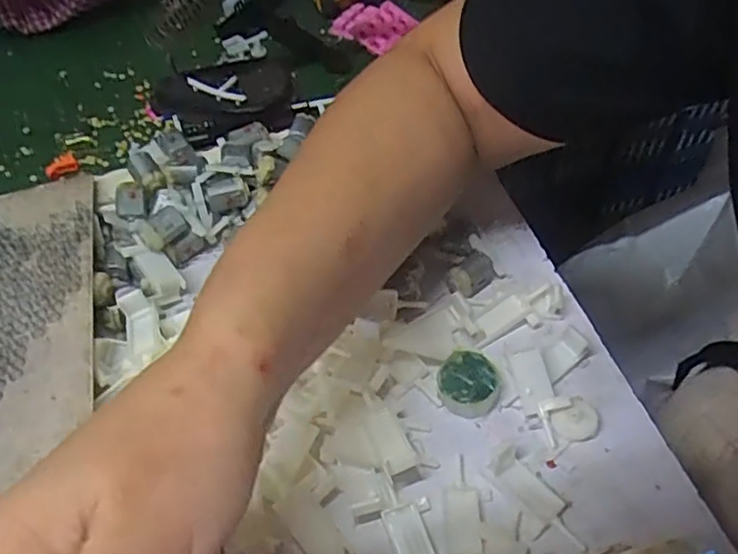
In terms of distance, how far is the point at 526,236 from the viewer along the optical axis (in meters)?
0.427

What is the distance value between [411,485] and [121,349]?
179 mm

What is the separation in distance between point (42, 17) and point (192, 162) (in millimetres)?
336

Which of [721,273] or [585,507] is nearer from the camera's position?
[585,507]

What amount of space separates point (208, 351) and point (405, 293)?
0.195 m

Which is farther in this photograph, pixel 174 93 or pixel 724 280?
pixel 724 280

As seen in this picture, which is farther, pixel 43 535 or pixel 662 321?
pixel 662 321

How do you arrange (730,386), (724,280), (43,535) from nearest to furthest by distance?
(43,535) → (730,386) → (724,280)

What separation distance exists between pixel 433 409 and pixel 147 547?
208 millimetres

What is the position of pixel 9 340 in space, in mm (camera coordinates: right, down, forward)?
(-195, 34, 345)

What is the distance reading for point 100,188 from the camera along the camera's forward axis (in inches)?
18.03

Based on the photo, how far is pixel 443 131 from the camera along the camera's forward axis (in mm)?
318

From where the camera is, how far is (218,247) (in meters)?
0.435

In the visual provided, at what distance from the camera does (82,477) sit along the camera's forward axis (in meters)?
0.167

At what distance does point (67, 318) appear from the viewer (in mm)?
354

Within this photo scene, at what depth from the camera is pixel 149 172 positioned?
0.430 m

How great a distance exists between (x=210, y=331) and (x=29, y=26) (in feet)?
1.859

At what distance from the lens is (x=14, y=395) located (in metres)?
0.321

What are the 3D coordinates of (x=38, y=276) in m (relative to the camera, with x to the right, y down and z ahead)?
(-0.194, 0.000, 0.375)

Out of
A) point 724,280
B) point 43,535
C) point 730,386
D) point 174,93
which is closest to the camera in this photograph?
point 43,535

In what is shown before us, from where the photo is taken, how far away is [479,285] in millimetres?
393

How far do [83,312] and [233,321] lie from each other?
7.26 inches

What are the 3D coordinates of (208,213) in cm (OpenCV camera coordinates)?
(-10.8, -4.3, 43.1)
